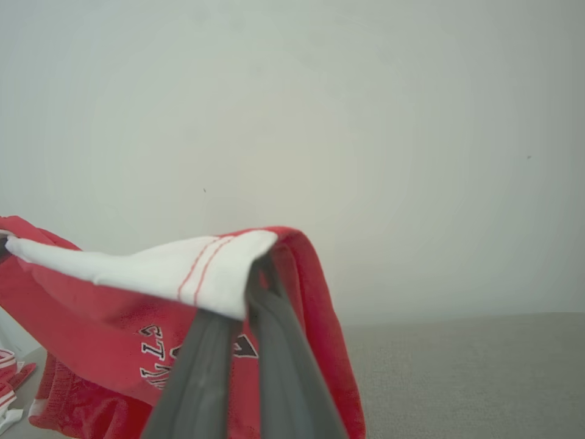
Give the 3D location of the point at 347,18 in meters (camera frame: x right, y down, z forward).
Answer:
(0.087, -0.321, 0.483)

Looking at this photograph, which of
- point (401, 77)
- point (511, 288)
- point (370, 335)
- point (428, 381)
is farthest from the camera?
point (511, 288)

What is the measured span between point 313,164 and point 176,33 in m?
0.35

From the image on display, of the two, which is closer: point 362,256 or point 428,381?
point 428,381

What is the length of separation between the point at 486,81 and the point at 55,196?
2.970ft

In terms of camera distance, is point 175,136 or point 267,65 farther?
point 175,136

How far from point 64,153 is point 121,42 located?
285 mm

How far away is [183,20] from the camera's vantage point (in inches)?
20.22

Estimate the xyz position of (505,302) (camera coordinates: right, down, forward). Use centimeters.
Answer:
(38.4, 15.0, 58.2)

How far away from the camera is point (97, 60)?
0.55 metres

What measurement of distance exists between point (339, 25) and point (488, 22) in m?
0.21

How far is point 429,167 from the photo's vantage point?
1.735 feet

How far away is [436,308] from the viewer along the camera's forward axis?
0.60 meters

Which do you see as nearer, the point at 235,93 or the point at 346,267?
the point at 235,93

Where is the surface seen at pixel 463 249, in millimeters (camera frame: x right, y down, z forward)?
(298, 53, 562)

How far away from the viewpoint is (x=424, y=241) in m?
0.57

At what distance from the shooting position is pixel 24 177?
2.158ft

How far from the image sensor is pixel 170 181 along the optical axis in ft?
1.98

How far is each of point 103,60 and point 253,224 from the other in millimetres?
449

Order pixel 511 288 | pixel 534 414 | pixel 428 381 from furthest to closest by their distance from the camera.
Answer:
pixel 511 288, pixel 428 381, pixel 534 414

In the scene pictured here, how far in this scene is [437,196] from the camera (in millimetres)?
541

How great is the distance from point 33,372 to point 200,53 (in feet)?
2.16

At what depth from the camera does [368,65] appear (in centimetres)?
49.7
